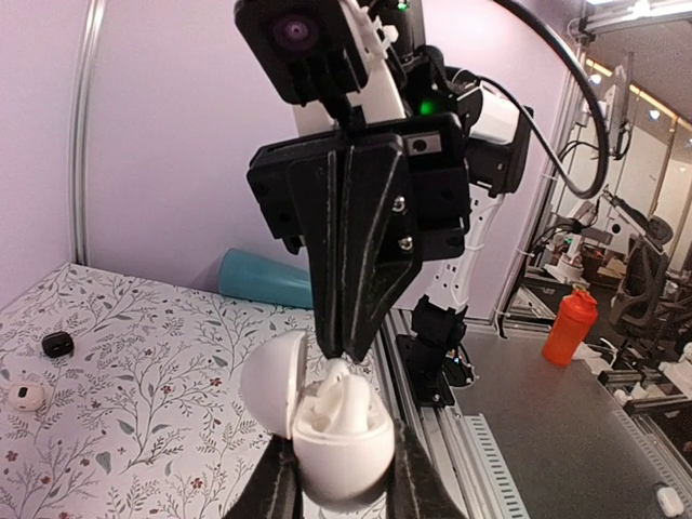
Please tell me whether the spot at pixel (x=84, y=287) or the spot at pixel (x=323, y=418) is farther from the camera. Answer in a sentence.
That would be the spot at pixel (x=84, y=287).

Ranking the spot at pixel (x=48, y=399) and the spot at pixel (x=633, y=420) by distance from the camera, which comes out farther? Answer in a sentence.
The farther one is the spot at pixel (x=633, y=420).

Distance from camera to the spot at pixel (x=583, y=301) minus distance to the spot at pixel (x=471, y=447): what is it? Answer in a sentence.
The spot at pixel (x=583, y=301) is farther by 21.5 centimetres.

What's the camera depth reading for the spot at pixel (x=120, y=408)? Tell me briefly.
Approximately 40.0 centimetres.

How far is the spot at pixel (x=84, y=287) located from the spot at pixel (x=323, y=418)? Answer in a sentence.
My estimate is 76.0 centimetres.

